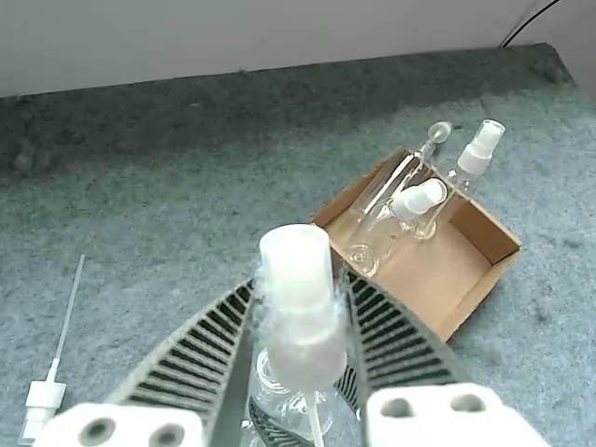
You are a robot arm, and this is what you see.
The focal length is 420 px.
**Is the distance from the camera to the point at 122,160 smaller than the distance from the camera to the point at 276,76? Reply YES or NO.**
YES.

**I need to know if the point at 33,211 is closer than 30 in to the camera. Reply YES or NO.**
YES.

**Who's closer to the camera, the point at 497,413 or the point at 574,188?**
The point at 497,413.

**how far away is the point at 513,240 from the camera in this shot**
Around 16.2 in.

